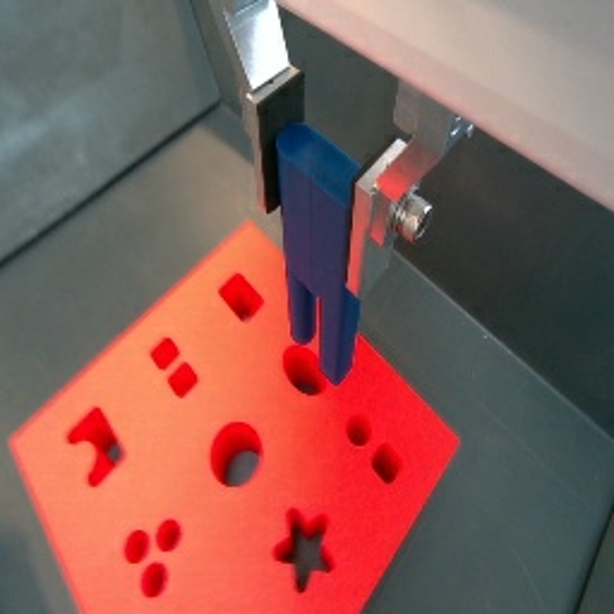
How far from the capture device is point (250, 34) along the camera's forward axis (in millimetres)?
122

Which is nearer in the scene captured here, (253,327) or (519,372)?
(253,327)

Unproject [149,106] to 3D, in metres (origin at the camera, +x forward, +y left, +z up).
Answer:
(0.473, 0.191, 0.191)

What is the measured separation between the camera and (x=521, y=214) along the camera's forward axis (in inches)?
11.29

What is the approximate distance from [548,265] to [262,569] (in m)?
0.27

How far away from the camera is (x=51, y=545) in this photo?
283 millimetres

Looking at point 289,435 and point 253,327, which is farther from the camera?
point 253,327

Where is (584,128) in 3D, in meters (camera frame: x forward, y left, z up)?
(0.061, -0.046, 0.022)

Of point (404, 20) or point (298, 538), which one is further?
point (298, 538)

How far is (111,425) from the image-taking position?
27.2cm

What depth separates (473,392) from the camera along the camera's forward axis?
13.09 inches

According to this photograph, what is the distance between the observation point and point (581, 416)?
0.32 meters

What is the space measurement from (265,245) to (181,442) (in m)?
0.15

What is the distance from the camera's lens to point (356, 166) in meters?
0.13

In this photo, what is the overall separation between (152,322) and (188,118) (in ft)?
0.91

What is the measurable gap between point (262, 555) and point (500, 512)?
0.19m

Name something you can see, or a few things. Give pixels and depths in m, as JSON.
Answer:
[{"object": "peg", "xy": [320, 241], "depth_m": 0.141}, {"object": "red block", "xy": [365, 516], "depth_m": 0.244}]

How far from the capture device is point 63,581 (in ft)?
0.90
